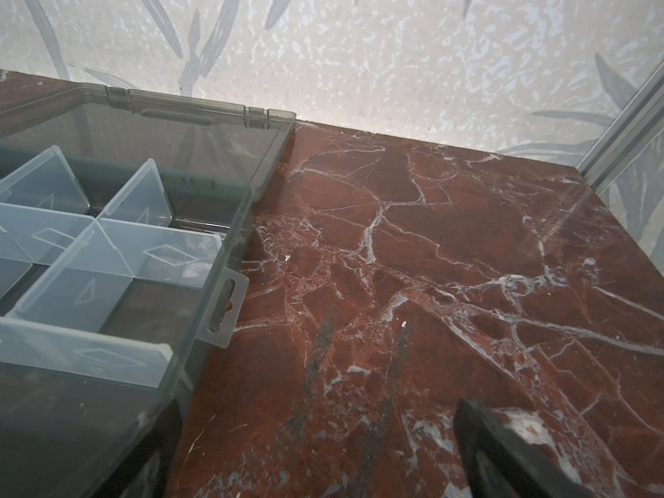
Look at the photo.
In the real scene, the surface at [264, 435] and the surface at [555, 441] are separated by 16.9 cm, point to point.
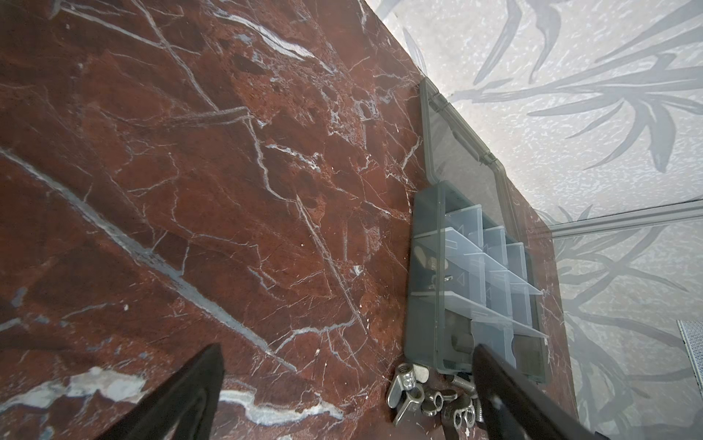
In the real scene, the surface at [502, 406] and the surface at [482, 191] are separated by 47.3 cm, point to point.
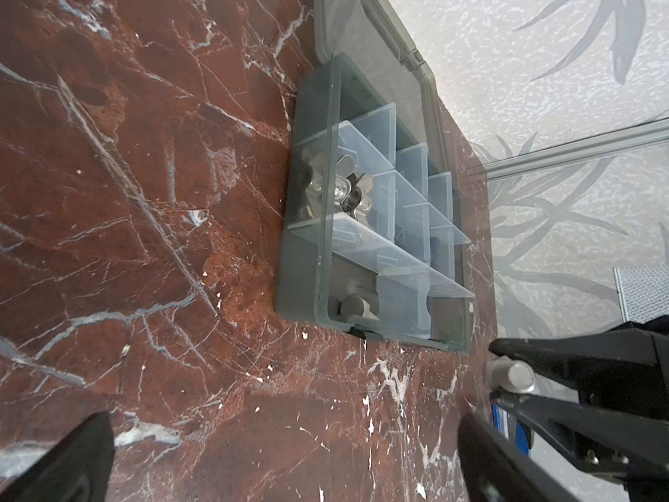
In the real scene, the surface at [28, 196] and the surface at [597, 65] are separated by 79.2 cm, point to point.
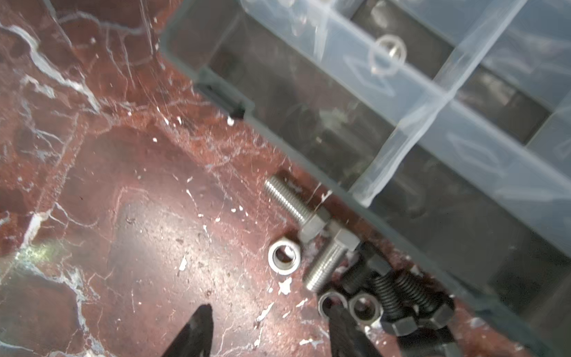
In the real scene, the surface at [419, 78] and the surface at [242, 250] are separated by 15.1 cm, point to point.
